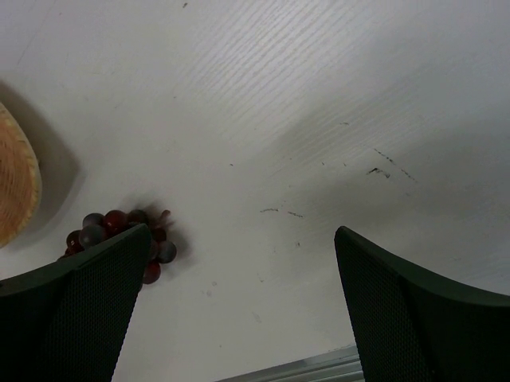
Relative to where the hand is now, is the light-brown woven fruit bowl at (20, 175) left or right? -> left
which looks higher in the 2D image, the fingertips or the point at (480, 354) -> the fingertips
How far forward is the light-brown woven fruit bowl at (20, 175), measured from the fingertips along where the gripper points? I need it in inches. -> 5.6 inches
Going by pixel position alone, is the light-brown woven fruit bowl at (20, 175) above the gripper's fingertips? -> yes
